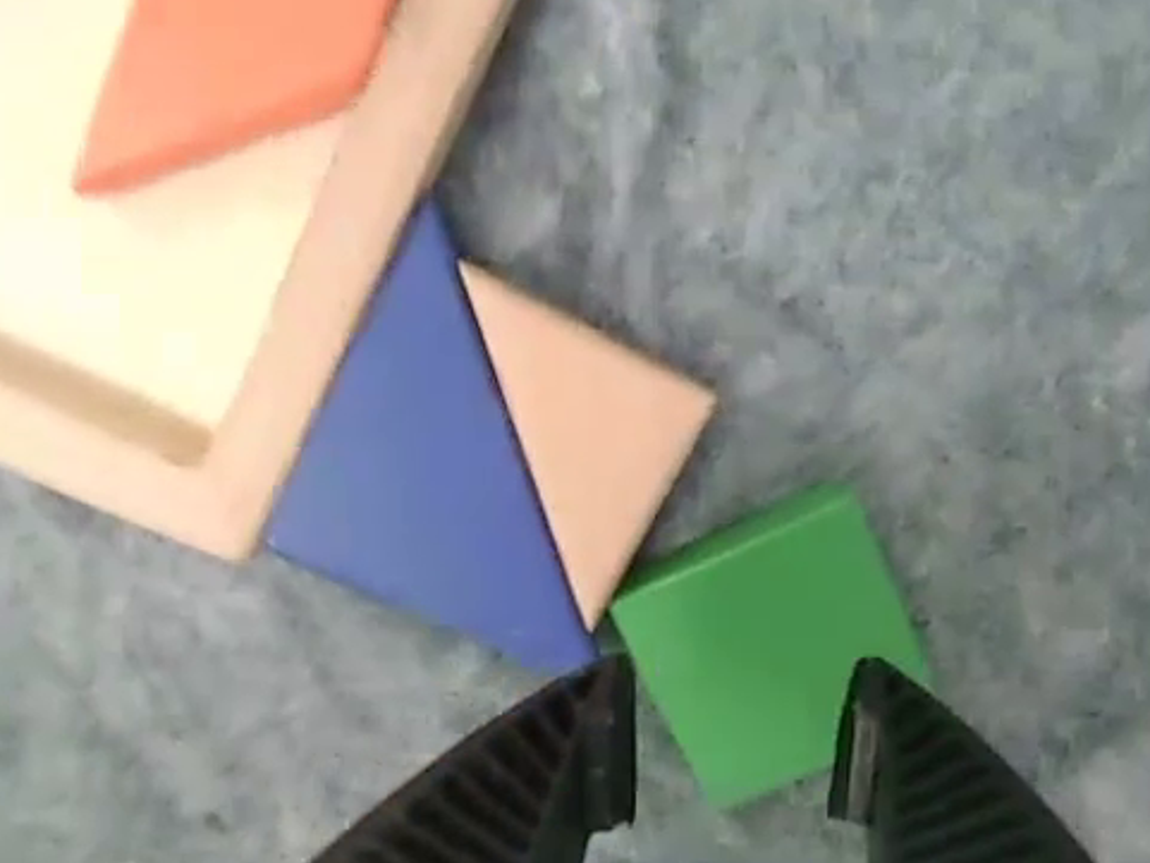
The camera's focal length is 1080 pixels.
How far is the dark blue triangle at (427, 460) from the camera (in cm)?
13.5
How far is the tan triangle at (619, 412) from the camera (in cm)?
13.5
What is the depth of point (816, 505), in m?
0.142
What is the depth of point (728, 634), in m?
0.144
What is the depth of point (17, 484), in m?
0.142
